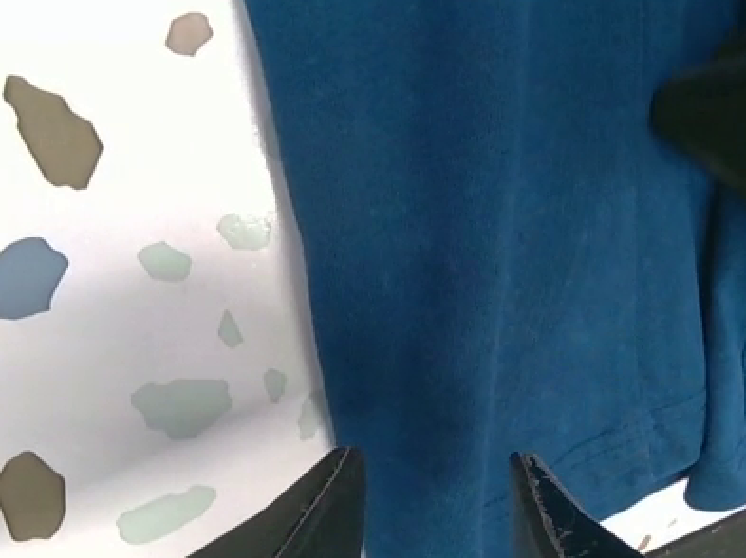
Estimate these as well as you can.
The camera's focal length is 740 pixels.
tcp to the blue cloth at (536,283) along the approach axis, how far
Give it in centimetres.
5.1
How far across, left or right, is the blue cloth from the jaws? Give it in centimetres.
right by 2.3
